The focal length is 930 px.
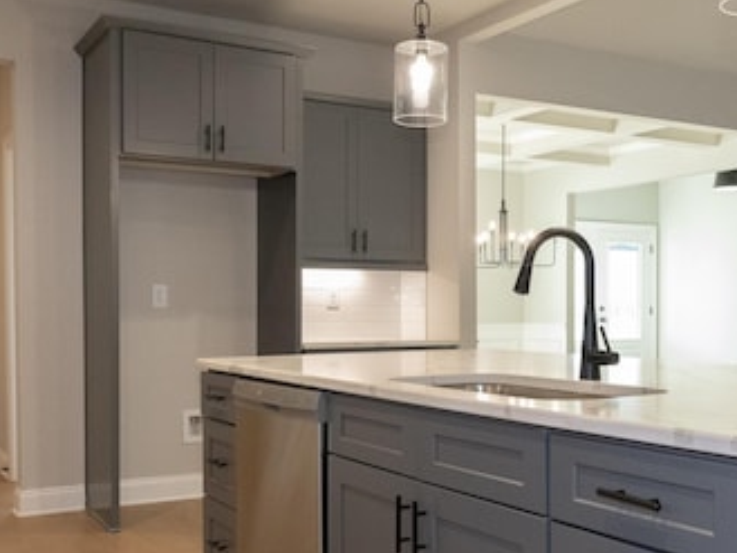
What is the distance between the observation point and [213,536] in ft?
10.8

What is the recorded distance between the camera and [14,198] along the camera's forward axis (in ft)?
15.9

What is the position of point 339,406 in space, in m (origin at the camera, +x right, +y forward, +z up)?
(-0.08, 2.52, -0.35)

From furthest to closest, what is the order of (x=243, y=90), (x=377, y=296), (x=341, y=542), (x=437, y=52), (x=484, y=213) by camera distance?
(x=484, y=213), (x=377, y=296), (x=243, y=90), (x=437, y=52), (x=341, y=542)

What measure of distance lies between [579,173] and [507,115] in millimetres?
2947

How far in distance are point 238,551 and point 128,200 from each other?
8.37ft

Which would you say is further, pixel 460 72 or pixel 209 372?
pixel 460 72

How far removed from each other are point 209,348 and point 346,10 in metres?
2.04

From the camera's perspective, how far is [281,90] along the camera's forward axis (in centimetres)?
497

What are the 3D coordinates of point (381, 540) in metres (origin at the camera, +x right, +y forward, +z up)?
(0.03, 2.30, -0.66)

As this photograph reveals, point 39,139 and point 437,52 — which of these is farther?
point 39,139

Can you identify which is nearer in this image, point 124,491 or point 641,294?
point 124,491

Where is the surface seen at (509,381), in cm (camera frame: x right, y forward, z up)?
(41, 267, -31)

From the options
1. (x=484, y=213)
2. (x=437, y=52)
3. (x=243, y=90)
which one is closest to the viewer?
(x=437, y=52)

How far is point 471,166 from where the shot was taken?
5.58 metres

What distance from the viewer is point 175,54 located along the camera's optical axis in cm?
468

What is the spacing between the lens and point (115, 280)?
4513 mm

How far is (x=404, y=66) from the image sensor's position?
3.30 meters

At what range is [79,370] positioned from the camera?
4937 millimetres

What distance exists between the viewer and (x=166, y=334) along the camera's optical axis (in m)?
5.20

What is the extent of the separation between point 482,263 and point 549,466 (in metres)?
8.59

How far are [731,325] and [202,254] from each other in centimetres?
704

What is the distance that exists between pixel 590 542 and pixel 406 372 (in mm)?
1104
